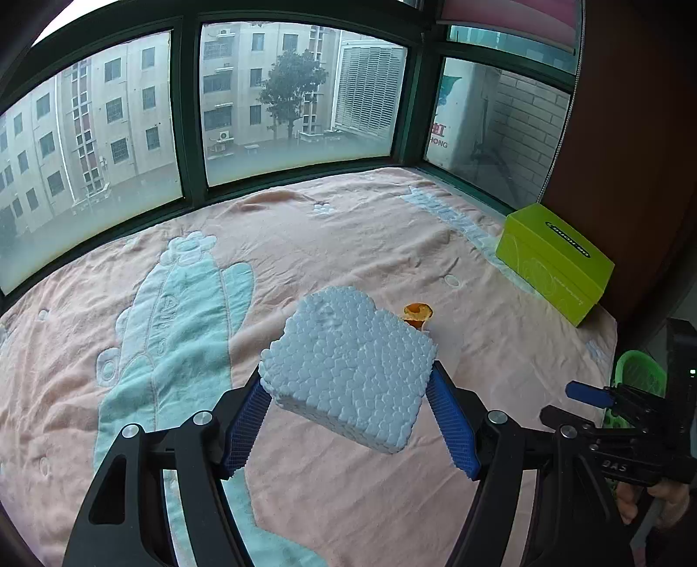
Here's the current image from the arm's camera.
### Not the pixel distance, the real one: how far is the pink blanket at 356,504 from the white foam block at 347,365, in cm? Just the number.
15.2

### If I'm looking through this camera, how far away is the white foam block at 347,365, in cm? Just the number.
10.1

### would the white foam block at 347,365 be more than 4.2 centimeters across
yes

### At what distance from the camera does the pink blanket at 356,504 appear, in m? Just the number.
0.165

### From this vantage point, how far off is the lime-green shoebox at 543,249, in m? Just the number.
0.337

